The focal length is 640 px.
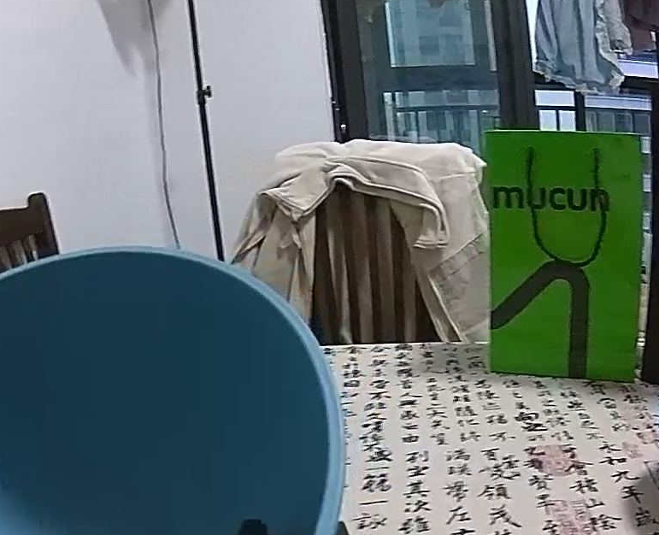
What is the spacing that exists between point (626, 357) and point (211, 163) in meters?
1.532

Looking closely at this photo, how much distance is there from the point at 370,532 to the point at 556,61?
272.4 centimetres

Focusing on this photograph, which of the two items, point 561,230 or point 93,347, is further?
point 561,230

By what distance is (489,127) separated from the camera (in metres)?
2.204

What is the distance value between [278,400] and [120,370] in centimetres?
5.8

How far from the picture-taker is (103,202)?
173.5 centimetres

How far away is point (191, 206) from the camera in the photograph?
6.534ft

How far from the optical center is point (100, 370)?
6.98 inches

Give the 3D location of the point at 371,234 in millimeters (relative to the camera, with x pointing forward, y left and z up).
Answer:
(1464, -96, 77)

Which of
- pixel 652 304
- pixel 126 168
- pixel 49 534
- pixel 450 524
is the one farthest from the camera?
pixel 126 168

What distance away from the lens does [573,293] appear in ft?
2.204

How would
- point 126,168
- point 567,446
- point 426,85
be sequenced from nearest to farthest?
point 567,446, point 126,168, point 426,85

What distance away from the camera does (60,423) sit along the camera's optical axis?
0.178m

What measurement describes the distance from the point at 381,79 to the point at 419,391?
1.735m

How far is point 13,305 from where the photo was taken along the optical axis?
0.171 meters

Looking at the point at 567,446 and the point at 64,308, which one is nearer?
the point at 64,308

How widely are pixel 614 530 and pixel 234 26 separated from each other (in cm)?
189.1

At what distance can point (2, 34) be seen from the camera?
127.2cm

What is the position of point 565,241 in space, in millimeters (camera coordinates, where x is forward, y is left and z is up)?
(662, -256, 35)

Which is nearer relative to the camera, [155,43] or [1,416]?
[1,416]

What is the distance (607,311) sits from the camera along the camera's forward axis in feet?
2.170

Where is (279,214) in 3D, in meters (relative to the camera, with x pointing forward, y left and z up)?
(1.433, 0.112, 0.121)

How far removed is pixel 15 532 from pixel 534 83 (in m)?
2.221
